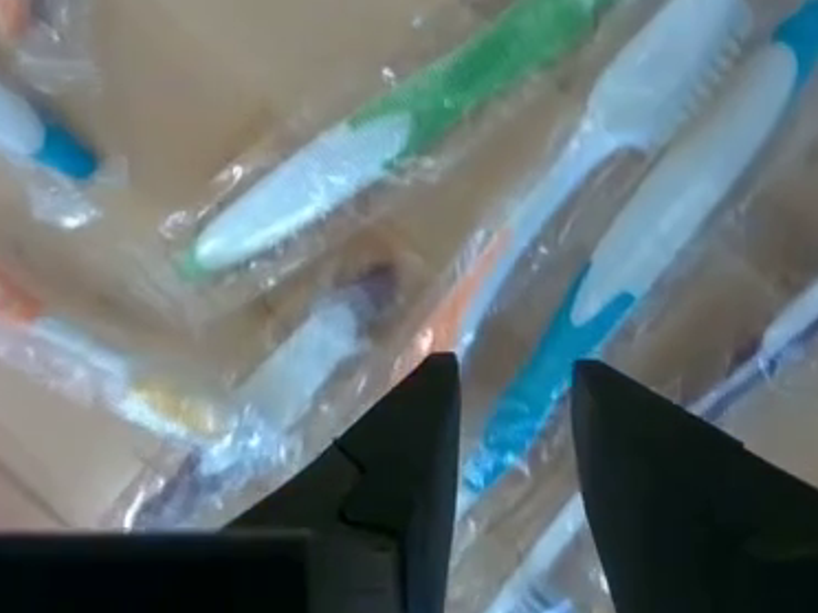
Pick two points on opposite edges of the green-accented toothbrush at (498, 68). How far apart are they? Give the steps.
Actual size ≈ 1.2 cm
Edges: (475, 35), (513, 89)
Apparent size = sqrt((513 - 475)^2 + (89 - 35)^2) = 66 px
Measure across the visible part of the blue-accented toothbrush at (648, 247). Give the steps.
Actual size ≈ 1.3 cm
Edges: (614, 221), (670, 264)
Apparent size = sqrt((670 - 614)^2 + (264 - 221)^2) = 71 px
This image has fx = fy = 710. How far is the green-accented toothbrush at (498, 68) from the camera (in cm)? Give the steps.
Depth = focal length * actual size / apparent size = 710 * 1.2 / 66 = 12.9 cm
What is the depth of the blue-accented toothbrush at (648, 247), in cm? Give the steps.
Depth = focal length * actual size / apparent size = 710 * 1.3 / 71 = 13.0 cm
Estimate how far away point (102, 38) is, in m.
0.154
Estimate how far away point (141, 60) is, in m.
0.153
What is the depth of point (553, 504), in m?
0.158
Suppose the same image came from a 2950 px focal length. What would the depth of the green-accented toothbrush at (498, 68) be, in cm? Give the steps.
Depth = focal length * actual size / apparent size = 2950 * 1.2 / 66 = 53.6 cm
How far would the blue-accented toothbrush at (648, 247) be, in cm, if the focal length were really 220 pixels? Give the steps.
Depth = focal length * actual size / apparent size = 220 * 1.3 / 71 = 4.0 cm
